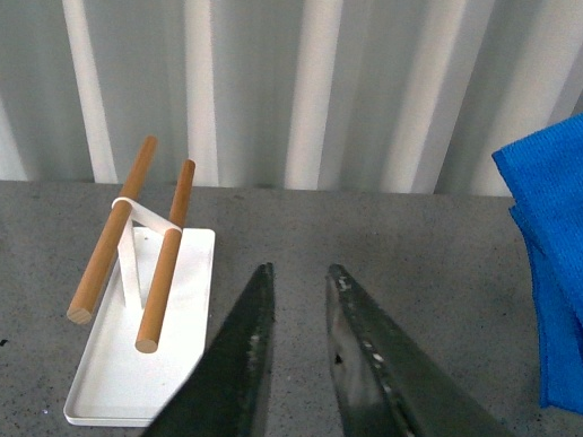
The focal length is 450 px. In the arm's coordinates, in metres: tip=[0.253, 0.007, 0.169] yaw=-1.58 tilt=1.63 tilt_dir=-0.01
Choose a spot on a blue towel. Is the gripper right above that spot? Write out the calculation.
Blue towel: pixel (563, 237)
Going straight down, the gripper lands: below the picture
Offset right in the picture ≈ 0.175 m
Offset up in the picture ≈ 0.138 m
Picture right, in the arm's axes = (cos(yaw), sin(yaw)) = (cos(-1.58), sin(-1.58)) = (-0.009, -1.000)
Picture up, in the arm's axes = (-sin(yaw), cos(yaw)) = (1.000, -0.009)
Move = offset right × picture right + offset up × picture up = 0.175 × (-0.009, -1.000) + 0.138 × (1.000, -0.009) = (0.136, -0.176) m
Goal = tip + move = (0.253, 0.007) + (0.136, -0.176) = (0.389, -0.169) m
Length of the move = √(0.136² + (-0.176)²) = 0.222 m
Lined up (within 0.02 m)? 0.222 ≥ 0.02, so no
